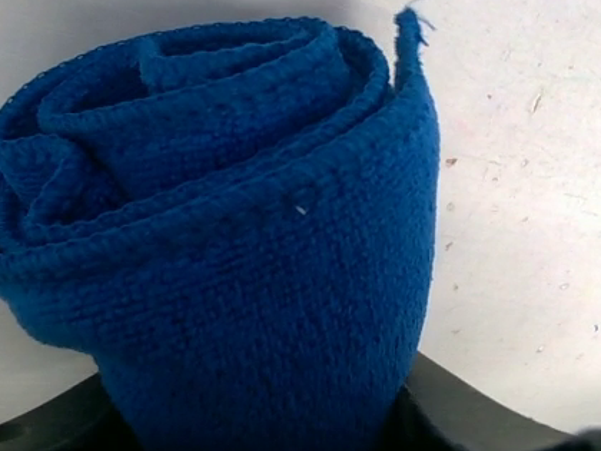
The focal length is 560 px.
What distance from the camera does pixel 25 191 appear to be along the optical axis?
7.4 centimetres

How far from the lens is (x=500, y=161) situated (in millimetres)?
164

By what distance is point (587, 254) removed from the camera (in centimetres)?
20.9

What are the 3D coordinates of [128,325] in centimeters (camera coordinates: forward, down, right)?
(6.6, 1.2, -2.0)

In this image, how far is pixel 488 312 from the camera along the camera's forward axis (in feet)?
0.676

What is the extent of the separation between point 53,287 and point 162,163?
0.020 meters

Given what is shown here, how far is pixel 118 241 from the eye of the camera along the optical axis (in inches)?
2.43

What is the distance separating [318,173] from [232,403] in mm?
33

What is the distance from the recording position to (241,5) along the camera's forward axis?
11.1cm

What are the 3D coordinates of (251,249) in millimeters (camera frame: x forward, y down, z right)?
(66, 3, -6)

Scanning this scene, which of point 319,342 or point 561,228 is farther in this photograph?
point 561,228

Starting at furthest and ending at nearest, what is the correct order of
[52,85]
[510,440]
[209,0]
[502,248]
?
[502,248]
[209,0]
[52,85]
[510,440]

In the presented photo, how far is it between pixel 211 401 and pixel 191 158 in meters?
0.032

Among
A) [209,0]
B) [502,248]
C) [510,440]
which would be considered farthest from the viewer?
[502,248]

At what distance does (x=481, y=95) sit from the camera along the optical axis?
5.80 inches

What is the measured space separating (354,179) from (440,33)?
3.16 inches

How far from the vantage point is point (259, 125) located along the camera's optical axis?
0.233 feet

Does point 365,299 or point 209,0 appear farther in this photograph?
point 209,0

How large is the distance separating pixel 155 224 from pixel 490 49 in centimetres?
11.0

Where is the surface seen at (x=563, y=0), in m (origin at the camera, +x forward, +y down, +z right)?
(0.140, -0.058, 0.067)

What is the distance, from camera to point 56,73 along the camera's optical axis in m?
0.089

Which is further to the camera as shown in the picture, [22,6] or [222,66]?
[22,6]
